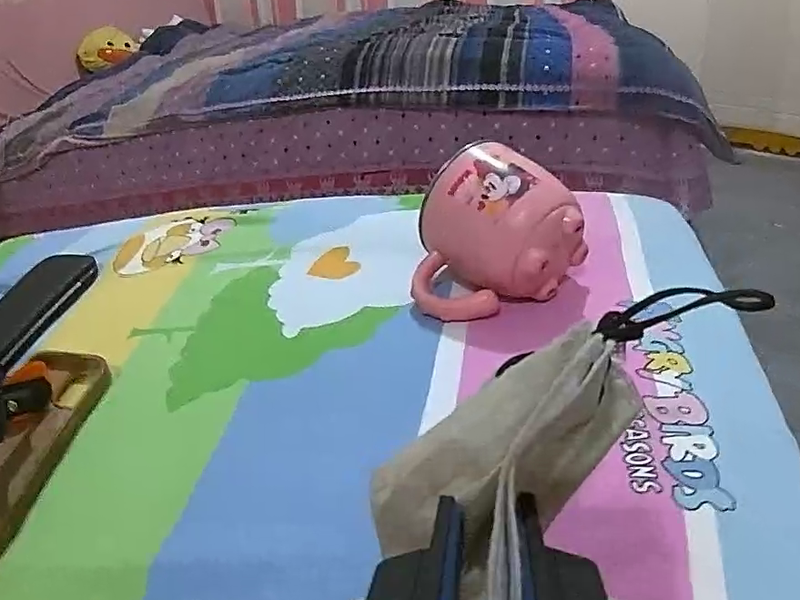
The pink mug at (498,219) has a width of 9.1 centimeters.
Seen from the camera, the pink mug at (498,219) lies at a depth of 27.5 centimeters.
